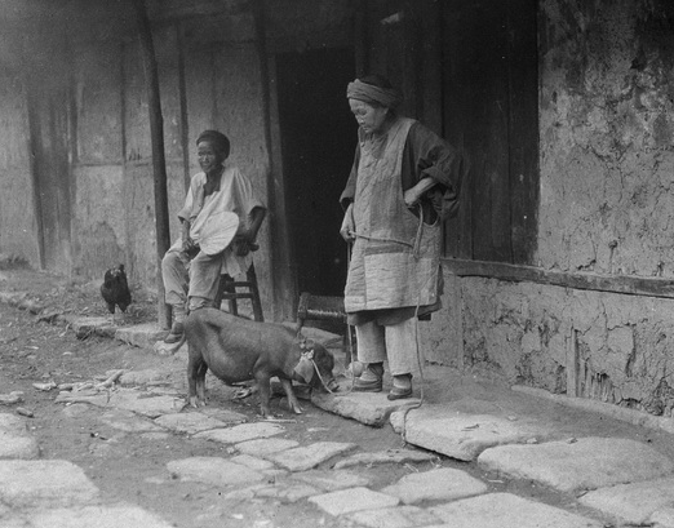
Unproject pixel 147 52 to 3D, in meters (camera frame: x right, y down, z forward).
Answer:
(-1.41, -1.58, 7.92)

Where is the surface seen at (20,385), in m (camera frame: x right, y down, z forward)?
(-2.14, 0.82, 7.11)

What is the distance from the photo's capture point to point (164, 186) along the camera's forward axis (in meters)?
8.07

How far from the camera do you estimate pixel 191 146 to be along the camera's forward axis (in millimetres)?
9031

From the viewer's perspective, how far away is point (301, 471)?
4.83 metres

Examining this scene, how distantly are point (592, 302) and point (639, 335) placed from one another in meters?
0.35

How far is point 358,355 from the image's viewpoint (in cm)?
609

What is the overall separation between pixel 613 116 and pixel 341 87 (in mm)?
3195

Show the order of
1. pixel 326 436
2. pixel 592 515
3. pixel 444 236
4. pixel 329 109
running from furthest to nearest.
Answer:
1. pixel 329 109
2. pixel 444 236
3. pixel 326 436
4. pixel 592 515

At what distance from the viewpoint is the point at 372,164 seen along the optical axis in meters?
5.82

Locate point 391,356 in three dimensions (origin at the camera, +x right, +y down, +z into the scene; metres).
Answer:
(0.30, 0.51, 5.84)

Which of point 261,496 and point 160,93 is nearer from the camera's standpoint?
point 261,496

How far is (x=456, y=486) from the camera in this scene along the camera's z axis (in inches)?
179

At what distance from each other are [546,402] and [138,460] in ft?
7.24

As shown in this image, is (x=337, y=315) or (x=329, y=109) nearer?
(x=337, y=315)

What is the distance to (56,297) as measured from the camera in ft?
33.4

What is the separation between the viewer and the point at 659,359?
17.0 feet

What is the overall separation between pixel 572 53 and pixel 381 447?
2.26m

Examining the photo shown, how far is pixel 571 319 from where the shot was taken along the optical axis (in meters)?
5.66

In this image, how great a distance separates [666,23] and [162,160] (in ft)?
13.8

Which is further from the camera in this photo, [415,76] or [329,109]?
[329,109]

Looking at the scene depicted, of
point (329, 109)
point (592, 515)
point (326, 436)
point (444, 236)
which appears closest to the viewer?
point (592, 515)

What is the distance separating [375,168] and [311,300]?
1.26m
